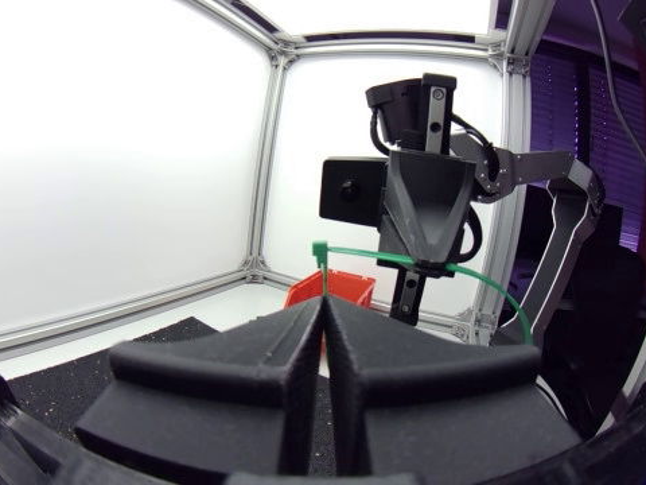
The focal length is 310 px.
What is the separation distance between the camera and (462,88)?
27.15 inches

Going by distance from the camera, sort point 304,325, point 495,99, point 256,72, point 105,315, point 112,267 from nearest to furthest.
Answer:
point 304,325, point 105,315, point 112,267, point 495,99, point 256,72

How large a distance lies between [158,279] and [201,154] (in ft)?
1.115

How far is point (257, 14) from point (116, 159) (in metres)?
0.597

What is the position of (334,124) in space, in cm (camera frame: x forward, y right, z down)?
(85.2, 3.4, -34.6)

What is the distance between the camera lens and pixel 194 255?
0.785m

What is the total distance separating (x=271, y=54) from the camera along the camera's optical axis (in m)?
0.851

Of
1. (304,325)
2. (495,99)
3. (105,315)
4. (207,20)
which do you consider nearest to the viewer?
(304,325)

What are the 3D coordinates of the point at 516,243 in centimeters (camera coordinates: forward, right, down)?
(65.4, 48.1, 1.0)

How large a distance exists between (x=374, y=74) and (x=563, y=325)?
4.234 feet

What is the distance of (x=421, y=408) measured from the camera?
39 millimetres

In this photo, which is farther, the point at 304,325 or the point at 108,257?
the point at 108,257

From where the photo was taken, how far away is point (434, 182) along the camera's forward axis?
0.496 ft

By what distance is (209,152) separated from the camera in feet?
2.464

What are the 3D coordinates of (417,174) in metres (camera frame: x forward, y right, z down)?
(0.154, 0.051, -0.036)

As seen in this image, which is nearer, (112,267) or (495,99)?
(112,267)

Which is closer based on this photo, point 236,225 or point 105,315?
point 105,315

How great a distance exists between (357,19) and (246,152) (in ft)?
1.683

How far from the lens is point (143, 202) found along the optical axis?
1.965ft

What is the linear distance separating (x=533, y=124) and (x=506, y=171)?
2.516 meters

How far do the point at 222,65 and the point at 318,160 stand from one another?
0.399 m

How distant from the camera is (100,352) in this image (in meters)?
0.413

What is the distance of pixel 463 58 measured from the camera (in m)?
0.668
